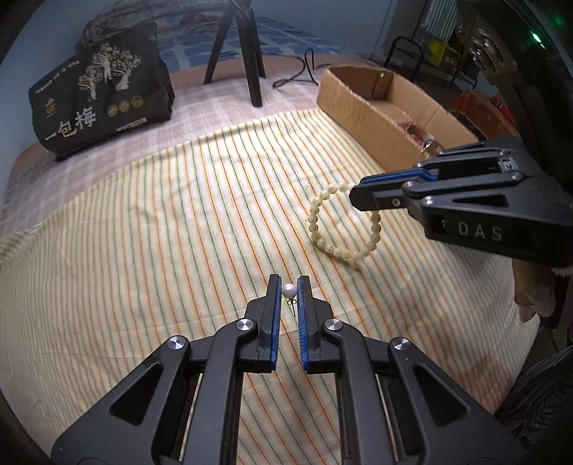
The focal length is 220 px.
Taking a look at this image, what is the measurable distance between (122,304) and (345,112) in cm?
30.4

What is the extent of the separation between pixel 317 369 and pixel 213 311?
4.08 inches

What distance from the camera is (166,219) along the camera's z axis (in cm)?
17.4

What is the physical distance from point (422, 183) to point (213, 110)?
0.895ft

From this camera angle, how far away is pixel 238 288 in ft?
0.510

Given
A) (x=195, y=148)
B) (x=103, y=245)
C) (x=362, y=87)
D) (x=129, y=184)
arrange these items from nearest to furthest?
1. (x=103, y=245)
2. (x=129, y=184)
3. (x=195, y=148)
4. (x=362, y=87)

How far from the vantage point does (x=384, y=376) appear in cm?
5.8

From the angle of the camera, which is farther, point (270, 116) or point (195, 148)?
point (270, 116)

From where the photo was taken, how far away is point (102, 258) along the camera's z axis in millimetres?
146

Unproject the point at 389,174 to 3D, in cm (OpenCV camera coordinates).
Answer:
(6.8, -3.4, 13.3)

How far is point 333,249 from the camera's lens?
0.576 ft

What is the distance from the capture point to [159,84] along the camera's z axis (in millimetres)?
201

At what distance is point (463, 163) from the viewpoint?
10.2 centimetres

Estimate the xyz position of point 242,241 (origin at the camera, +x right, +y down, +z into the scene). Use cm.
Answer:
(-3.6, 1.3, 17.3)

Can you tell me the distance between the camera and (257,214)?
0.187m

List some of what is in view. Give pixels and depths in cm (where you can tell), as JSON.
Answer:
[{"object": "striped cloth", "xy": [160, 215], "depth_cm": 17.5}, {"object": "pearl earring", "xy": [288, 290]}]

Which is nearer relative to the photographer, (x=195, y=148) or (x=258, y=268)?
(x=258, y=268)

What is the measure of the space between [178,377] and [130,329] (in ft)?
0.405
